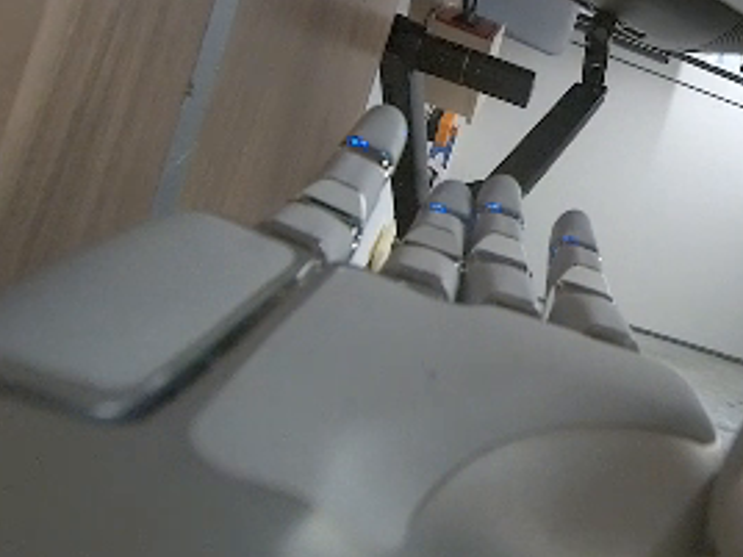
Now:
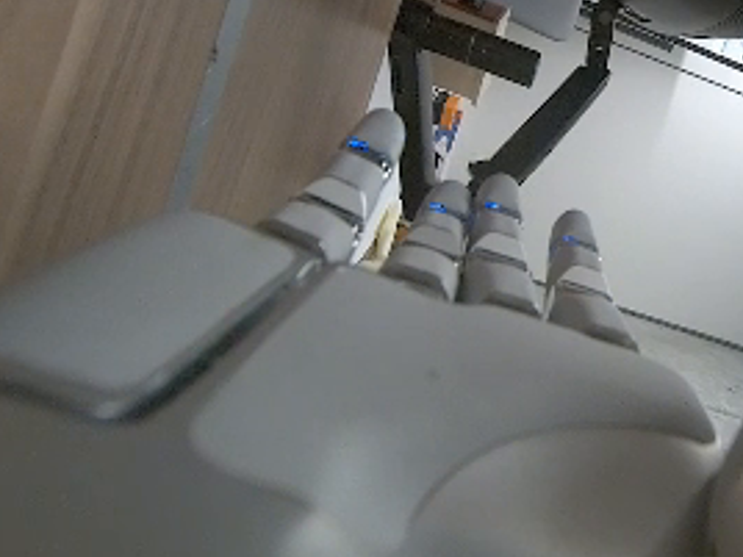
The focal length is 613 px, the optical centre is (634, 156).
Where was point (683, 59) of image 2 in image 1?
[679, 71]
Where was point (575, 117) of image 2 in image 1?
[573, 132]
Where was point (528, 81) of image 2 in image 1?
[522, 101]
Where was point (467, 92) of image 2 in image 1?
[461, 110]
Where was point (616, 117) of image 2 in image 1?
[614, 130]
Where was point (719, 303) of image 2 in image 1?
[719, 316]
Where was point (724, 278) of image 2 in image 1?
[724, 291]
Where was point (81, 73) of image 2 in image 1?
[39, 118]
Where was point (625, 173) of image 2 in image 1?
[622, 186]
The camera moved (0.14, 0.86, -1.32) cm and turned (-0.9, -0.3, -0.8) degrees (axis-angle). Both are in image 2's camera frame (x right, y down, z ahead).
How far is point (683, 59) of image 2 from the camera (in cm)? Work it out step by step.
Same point in image 1: (679, 71)
Lens distortion: small, but non-square pixels can throw off triangulation
Depth by eye ≈ 230.5 cm
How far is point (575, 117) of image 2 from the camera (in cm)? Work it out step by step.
Same point in image 1: (573, 132)
Lens distortion: small
Corrected for the turn = (573, 132) rotated by (0.9, 0.3, 0.8) degrees = (577, 122)
Shift in y = 122 - 117 = 5 px, too small to triangulate
Depth by eye ≈ 82.7 cm
